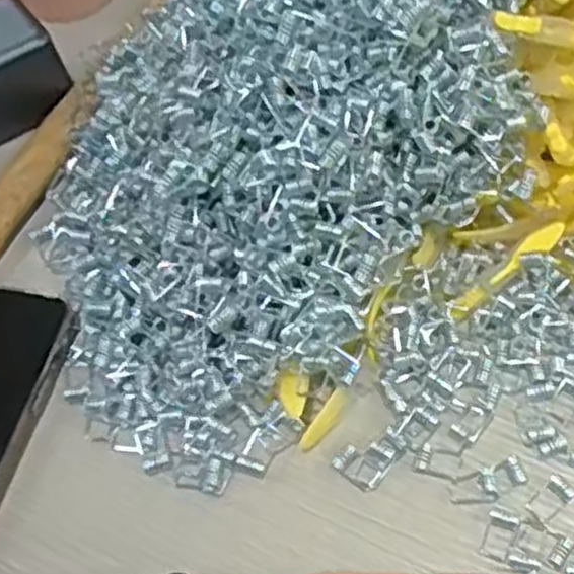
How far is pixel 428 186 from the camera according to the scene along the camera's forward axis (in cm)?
40.3

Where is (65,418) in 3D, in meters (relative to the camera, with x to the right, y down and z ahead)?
(-0.108, 0.067, 0.412)

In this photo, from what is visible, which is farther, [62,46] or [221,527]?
[62,46]

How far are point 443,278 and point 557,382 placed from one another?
3.13 inches

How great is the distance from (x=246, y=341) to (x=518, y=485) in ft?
0.479

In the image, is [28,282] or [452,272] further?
[28,282]

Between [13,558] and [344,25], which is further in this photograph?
[344,25]

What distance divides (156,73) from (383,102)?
0.134 m

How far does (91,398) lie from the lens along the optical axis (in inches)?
16.22

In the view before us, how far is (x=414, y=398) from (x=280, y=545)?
0.095m

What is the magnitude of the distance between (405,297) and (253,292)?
77mm

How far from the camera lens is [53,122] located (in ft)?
1.692

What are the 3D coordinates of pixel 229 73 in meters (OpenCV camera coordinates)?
(-0.025, -0.102, 0.418)

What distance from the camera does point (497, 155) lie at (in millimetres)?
404

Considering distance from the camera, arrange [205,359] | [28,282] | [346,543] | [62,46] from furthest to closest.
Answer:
1. [62,46]
2. [28,282]
3. [205,359]
4. [346,543]

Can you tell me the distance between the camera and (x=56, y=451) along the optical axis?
40.4cm

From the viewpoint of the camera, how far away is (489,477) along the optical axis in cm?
35.5

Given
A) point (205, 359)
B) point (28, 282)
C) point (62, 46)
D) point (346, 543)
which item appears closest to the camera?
point (346, 543)

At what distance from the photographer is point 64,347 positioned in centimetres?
42.9

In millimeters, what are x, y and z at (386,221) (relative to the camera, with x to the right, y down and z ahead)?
(51, -32, 404)

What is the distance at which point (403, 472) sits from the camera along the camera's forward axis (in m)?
0.364

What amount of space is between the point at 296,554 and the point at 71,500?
0.112 m

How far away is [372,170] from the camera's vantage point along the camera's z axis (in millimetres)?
399
